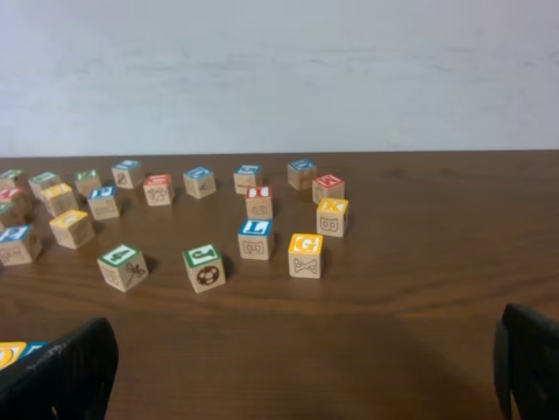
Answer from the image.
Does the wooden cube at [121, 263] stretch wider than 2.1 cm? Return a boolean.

True

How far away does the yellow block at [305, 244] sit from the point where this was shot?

35.6 cm.

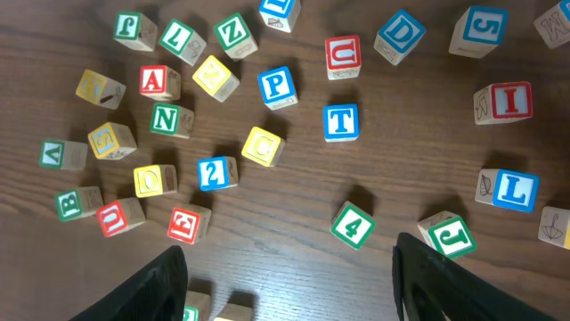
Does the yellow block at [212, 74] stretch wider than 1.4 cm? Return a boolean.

True

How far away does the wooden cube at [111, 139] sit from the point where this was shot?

29.9 cm.

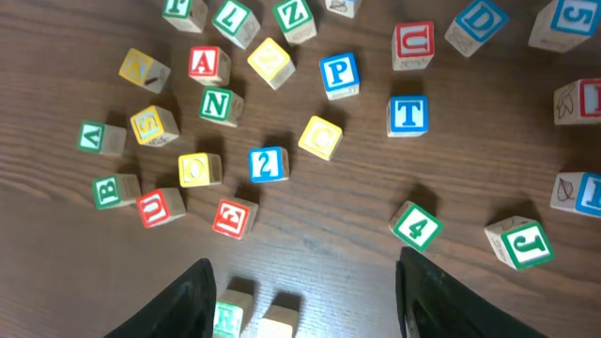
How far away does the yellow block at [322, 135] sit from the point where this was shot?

26.4 cm.

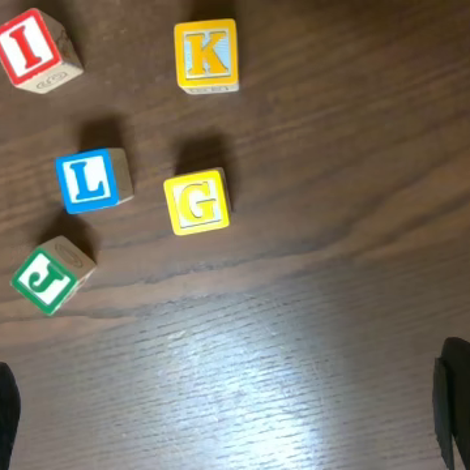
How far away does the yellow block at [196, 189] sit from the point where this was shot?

21.9 cm.

